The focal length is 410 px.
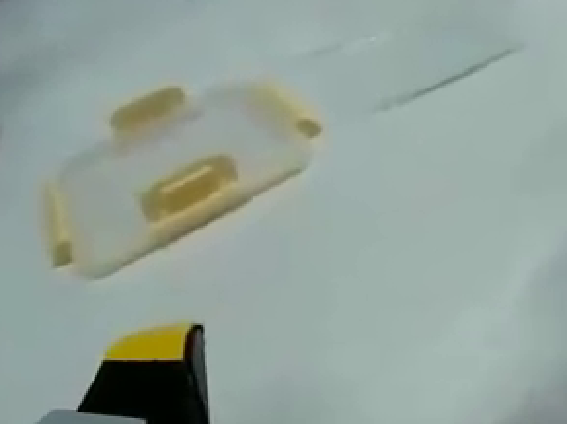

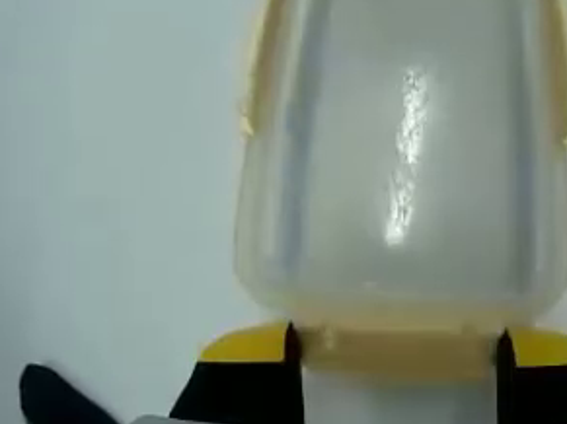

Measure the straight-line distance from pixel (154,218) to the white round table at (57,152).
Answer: approximately 10 cm
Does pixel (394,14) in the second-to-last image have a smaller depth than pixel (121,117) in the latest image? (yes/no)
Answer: no
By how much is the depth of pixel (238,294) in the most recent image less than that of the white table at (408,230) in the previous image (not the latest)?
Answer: 3 cm
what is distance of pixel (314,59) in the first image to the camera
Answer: approximately 36 cm
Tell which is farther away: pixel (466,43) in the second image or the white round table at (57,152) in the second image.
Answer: the white round table at (57,152) in the second image
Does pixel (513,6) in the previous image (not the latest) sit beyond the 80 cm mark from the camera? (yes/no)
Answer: no
